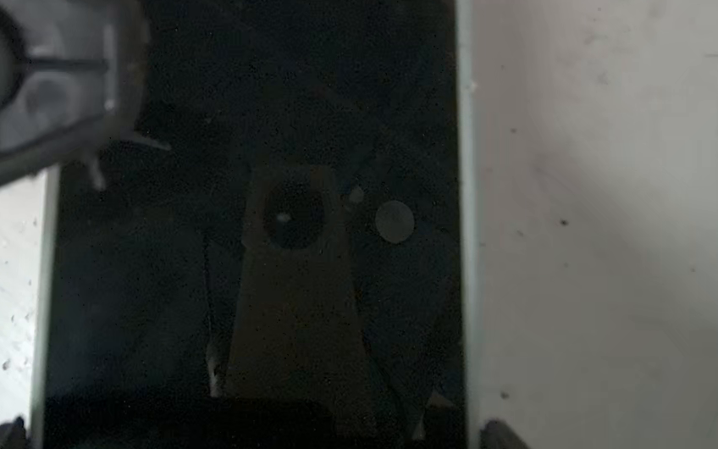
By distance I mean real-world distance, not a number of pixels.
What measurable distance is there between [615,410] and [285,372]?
0.092 m

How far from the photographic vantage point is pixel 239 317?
3.70 inches

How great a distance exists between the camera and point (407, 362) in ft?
0.317

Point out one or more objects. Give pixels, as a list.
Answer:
- pale grey-green phone case (464,152)

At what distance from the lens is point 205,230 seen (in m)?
0.093

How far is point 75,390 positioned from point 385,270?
0.171 feet

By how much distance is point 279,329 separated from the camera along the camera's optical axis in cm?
9.4

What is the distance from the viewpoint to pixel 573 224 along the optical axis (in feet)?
0.506

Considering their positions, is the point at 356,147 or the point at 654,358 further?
the point at 654,358

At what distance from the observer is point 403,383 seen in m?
0.096

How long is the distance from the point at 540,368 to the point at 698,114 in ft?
0.224

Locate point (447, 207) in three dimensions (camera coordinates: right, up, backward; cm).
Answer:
(1.4, 0.3, -9.9)

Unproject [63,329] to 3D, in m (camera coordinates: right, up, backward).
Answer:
(-0.048, -0.016, -0.088)

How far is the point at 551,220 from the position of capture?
0.508 ft

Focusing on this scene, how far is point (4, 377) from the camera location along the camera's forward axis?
168 millimetres

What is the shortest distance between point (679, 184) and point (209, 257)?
0.381ft
